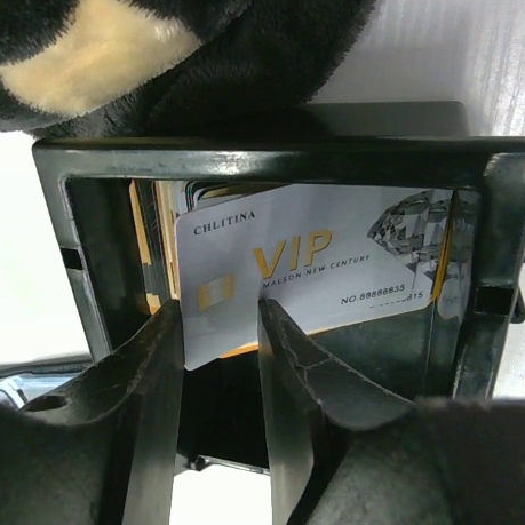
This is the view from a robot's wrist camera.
Operator: In the image, should the card at pixel (329, 249) move up or down to reach the black shallow tray at pixel (317, 144)?
Robot: up
Operator: In this photo, is the gripper on the right or the left side of the black shallow tray at pixel (317, 144)?
Robot: left
Operator: Is the card at pixel (329, 249) left of the robot's gripper in this frame? (Y/N)
Robot: N.
